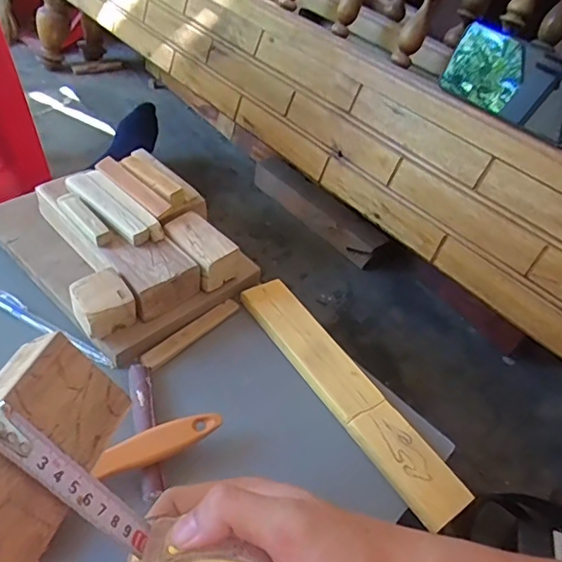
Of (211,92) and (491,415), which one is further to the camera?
(211,92)

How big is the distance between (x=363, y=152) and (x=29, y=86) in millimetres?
982

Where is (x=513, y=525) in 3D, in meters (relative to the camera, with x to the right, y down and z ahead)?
(0.271, 0.285, 0.600)

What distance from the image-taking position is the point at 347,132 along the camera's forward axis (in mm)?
711

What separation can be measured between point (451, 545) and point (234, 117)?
0.732 metres

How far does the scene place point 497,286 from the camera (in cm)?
59.3

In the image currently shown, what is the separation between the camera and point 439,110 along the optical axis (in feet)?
2.025

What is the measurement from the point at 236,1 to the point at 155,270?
0.613 metres

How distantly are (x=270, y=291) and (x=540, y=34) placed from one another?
1.737ft

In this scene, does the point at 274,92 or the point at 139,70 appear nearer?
the point at 274,92

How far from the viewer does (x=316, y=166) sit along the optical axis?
2.466 feet

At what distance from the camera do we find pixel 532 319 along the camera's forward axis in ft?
1.889

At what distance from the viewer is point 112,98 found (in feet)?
4.195

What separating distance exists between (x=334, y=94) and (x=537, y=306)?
387mm

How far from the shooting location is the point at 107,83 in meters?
1.347

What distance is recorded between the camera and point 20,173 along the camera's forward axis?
71.7 cm

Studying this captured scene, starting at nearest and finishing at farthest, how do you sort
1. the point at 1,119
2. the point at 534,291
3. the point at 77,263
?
the point at 77,263, the point at 534,291, the point at 1,119

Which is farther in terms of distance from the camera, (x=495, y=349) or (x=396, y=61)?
(x=495, y=349)

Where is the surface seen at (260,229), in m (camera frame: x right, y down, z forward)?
(-0.038, -0.093, 0.937)

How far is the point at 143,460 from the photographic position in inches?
13.38

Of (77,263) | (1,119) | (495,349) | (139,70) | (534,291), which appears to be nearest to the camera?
(77,263)

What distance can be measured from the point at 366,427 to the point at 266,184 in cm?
71.3

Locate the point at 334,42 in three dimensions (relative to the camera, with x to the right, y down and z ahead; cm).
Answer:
(7.5, -33.1, 71.5)
